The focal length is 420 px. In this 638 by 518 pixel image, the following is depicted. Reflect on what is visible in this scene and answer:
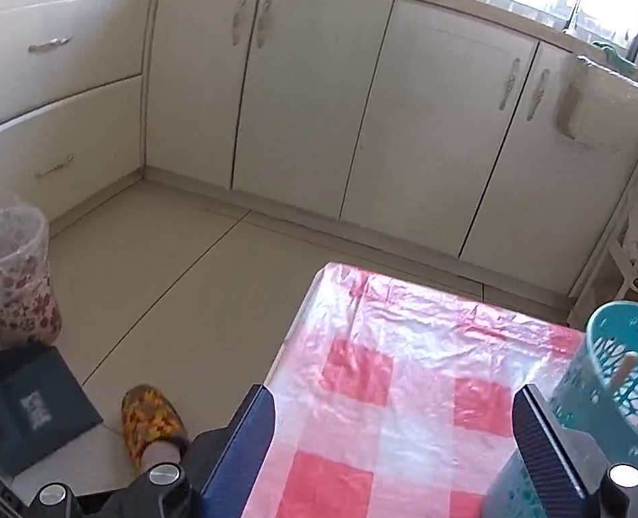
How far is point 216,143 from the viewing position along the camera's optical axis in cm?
124.6

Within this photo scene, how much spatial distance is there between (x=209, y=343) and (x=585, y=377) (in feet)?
2.753

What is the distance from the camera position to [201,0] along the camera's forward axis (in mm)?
1017

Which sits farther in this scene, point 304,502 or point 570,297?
point 570,297

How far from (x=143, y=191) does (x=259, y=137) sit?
486mm

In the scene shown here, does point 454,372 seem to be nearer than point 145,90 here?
Yes

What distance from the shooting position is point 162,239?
116.6cm

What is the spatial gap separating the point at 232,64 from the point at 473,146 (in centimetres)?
71.2

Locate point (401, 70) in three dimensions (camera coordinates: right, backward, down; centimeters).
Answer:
(19.2, -96.5, -48.0)

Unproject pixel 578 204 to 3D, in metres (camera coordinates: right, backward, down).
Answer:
(0.693, -0.960, -0.159)

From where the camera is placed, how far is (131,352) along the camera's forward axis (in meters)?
0.827

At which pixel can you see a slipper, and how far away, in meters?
(149, 420), 0.606 meters

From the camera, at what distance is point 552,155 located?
36.47 inches

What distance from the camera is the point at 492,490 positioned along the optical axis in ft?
0.744

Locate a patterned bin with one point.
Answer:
(11, 278)

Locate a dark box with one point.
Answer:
(41,406)

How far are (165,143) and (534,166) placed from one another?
1138 millimetres

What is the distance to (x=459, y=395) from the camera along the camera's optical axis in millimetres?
316

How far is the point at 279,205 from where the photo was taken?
129.0cm

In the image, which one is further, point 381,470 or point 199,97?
point 199,97
